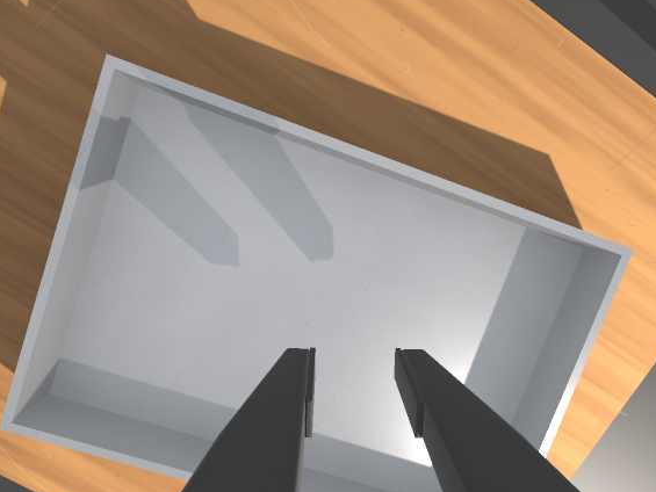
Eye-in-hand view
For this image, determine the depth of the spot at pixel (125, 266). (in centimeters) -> 14.3
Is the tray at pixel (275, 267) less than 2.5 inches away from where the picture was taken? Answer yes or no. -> no
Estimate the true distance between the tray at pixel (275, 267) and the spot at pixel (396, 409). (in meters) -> 0.070
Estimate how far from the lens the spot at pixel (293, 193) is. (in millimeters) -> 143
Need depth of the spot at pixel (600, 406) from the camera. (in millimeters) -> 162
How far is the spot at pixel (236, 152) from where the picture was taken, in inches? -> 5.5
